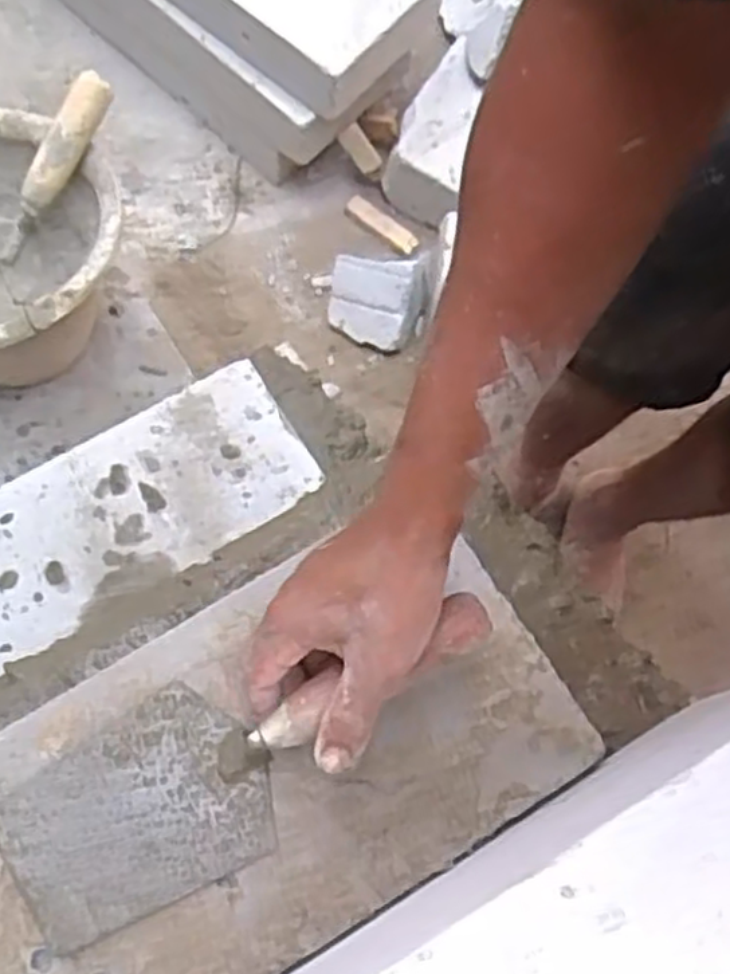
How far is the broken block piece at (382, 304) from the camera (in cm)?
119.0
